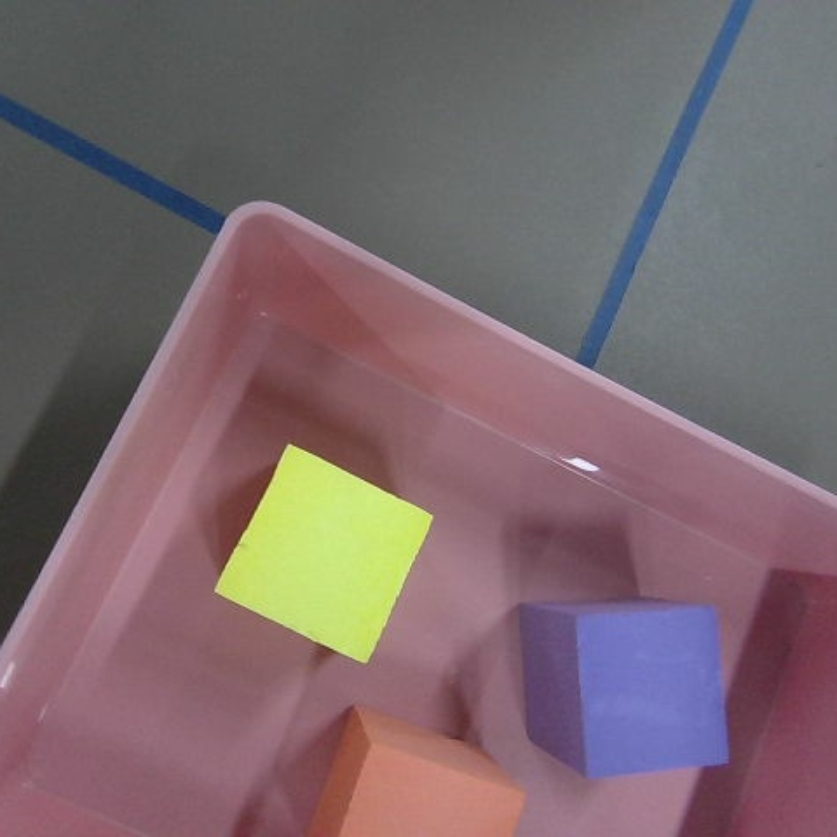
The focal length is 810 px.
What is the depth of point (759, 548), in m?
0.380
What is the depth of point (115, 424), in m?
0.353
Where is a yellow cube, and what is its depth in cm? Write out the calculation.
Position in the image: (323, 557)
Endpoints: (290, 627), (363, 480)
Size in pixels = √((363 - 290)² + (627 - 480)²) = 164 px
True size ≈ 6.0 cm
Depth = focal length · true size / size in pixels = 810 · 6.0 / 164 = 29.6 cm
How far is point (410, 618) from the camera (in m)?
0.363
